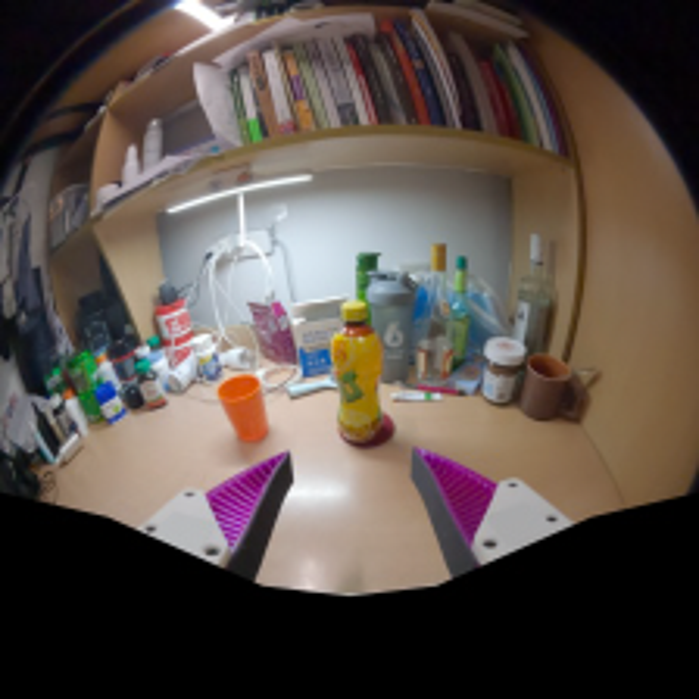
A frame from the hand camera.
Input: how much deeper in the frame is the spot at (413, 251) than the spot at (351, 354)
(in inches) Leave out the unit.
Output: 15.0
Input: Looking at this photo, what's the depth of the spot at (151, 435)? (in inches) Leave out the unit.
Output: 16.4
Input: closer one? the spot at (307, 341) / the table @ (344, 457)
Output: table @ (344, 457)
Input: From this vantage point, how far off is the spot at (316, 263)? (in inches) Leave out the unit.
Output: 29.5
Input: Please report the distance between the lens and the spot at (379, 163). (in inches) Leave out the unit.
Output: 19.8
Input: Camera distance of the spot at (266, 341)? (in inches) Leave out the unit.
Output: 25.8
